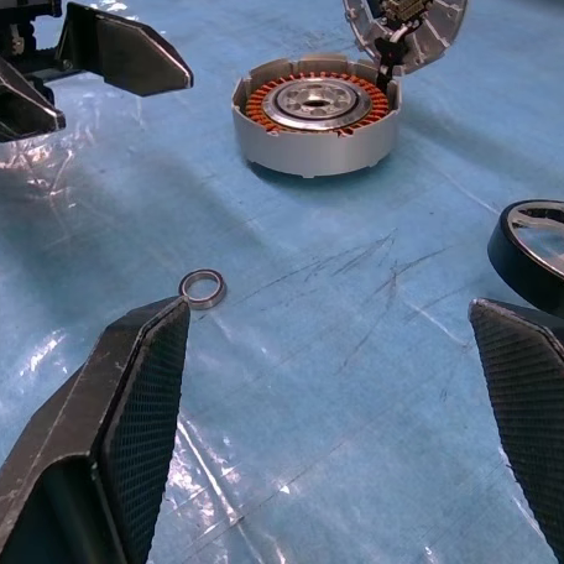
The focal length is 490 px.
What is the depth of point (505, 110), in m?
0.315
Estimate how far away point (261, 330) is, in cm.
19.5
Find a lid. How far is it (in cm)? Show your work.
Pixel: (417, 6)
Edges: (349, 22), (461, 22)
Size in the image = 461 - 349 = 112 px
Real size: about 6.3 cm
Depth = focal length * real size / size in the image = 490 * 6.3 / 112 = 27.6 cm
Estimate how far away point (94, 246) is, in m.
0.234
